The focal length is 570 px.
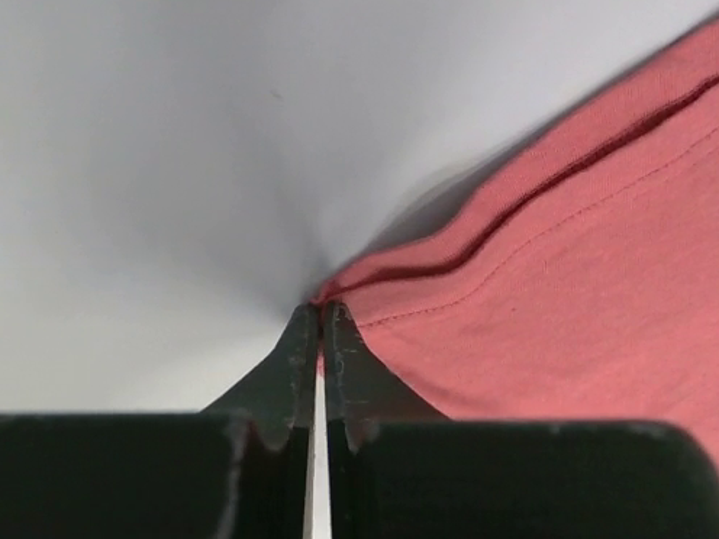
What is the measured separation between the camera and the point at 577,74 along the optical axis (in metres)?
0.135

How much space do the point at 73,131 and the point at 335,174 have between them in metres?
0.057

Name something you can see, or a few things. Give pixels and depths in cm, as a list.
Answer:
- pink-red shirt (612, 274): 18.2 cm

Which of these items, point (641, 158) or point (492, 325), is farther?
point (492, 325)

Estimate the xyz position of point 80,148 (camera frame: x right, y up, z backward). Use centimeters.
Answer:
(-5.7, 2.5, -11.1)

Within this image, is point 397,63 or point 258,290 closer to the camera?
point 397,63

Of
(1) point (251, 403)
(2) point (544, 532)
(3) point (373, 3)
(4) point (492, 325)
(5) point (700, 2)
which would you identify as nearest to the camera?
(2) point (544, 532)

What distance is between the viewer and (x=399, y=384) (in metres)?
0.095

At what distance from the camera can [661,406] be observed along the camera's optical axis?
0.786 ft

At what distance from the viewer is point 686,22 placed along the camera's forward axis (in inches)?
5.29

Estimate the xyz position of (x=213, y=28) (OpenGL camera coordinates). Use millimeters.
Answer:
(-28, 46, -104)

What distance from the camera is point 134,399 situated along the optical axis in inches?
6.30

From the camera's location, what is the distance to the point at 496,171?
0.145m

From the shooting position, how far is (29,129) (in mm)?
106

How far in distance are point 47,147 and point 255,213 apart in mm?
46

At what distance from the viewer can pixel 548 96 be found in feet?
0.446

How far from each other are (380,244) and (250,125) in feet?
0.160

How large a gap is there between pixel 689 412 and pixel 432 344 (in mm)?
140
